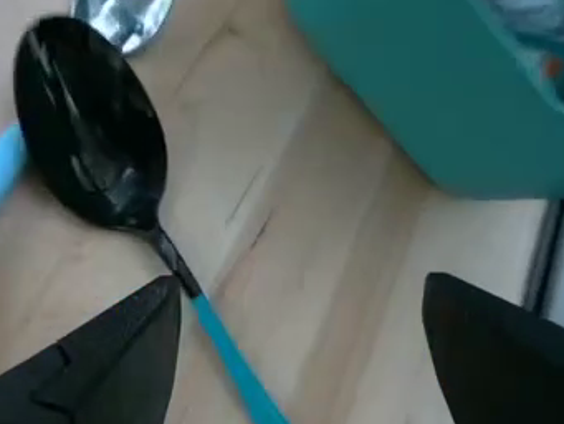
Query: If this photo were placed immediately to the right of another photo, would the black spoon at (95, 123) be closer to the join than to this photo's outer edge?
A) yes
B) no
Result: A
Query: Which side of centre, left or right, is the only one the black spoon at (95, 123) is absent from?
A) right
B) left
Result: A
